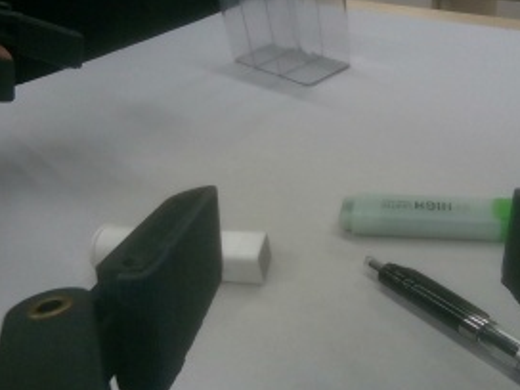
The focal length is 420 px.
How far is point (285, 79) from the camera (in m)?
0.406
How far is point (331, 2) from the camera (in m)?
0.371
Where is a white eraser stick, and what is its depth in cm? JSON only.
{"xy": [245, 245], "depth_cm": 20.4}
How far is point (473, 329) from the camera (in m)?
0.169
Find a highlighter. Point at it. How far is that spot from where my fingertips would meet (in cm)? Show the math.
Where the fingertips would meet: at (357, 207), depth ≈ 11.2 cm
Highlighter: at (404, 216), depth ≈ 21.8 cm
Forward = object depth − fingertip depth = 21.8 − 11.2 = 10.6 cm
Right of the fingertips ≈ 3.3 cm
Down from the fingertips ≈ 1.1 cm
Total distance = √(forward² + right² + down²) = √(10.6² + 3.3² + 1.1²) = 11.2 cm
